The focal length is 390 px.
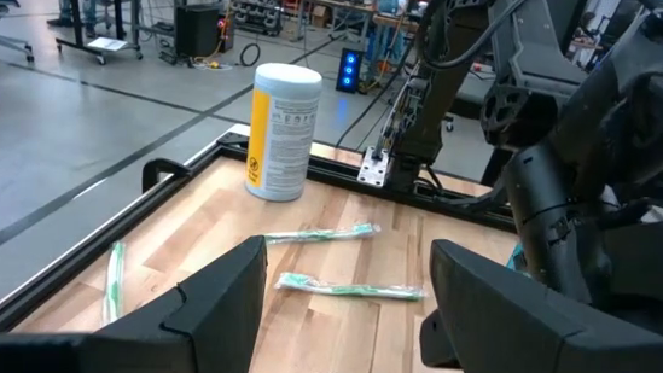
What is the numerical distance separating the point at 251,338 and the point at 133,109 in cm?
342.2

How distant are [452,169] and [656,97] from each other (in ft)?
9.581

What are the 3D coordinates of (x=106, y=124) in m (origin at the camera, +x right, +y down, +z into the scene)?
(-1.625, -0.446, 2.742)

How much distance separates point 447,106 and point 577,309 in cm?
57.3

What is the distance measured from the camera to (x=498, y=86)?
0.302m

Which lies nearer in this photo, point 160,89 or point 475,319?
point 475,319

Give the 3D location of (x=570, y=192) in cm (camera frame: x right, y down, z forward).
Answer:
(13.7, 0.3, 23.0)

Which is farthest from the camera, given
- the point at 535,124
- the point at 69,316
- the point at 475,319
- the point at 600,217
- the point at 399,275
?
the point at 399,275

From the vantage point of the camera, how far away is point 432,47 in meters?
0.542

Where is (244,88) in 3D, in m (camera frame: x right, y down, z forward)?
(-0.892, -1.001, 3.966)

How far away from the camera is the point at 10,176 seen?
6.555ft

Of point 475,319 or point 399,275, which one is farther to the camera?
point 399,275

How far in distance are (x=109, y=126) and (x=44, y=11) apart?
10.423ft

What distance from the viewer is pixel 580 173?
0.731 feet

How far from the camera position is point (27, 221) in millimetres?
1736

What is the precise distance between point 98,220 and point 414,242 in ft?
5.721

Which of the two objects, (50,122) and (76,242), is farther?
(50,122)

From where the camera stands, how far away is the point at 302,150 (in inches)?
25.64

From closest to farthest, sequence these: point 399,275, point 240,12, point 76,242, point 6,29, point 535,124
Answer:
1. point 535,124
2. point 399,275
3. point 76,242
4. point 6,29
5. point 240,12

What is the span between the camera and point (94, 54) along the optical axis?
398.6 centimetres

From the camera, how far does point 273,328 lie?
0.443 meters

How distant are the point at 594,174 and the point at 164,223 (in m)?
0.527

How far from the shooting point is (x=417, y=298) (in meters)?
0.530
